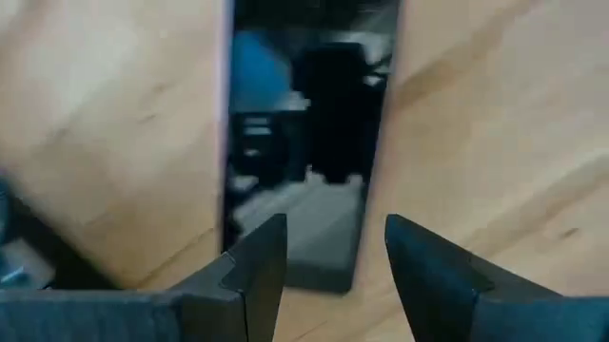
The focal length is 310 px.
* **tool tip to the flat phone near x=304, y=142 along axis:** 5.2 cm
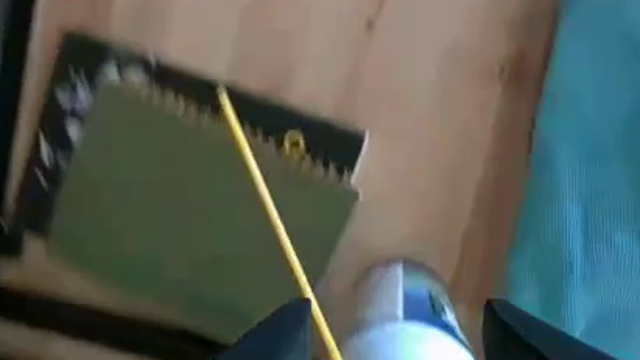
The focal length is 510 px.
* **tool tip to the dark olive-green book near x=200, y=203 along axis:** 20.9 cm
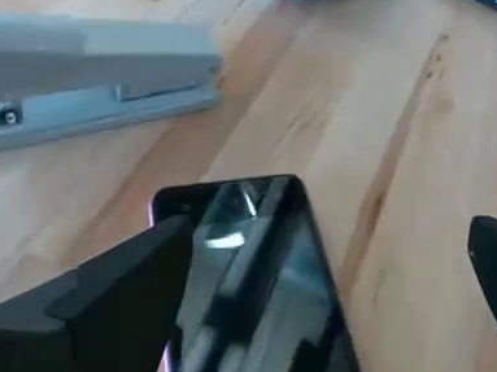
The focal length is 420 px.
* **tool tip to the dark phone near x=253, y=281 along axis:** 5.2 cm
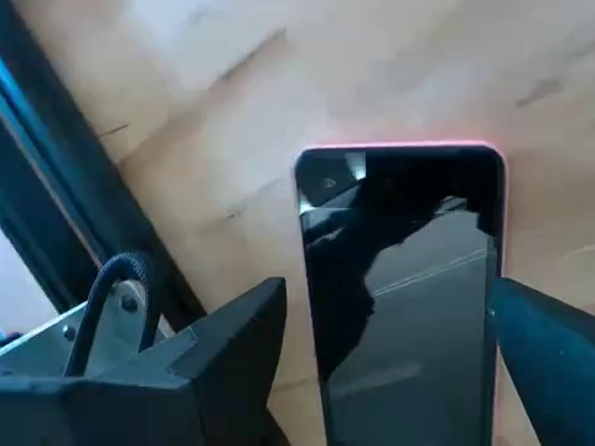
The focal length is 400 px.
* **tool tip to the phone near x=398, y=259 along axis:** 2.5 cm
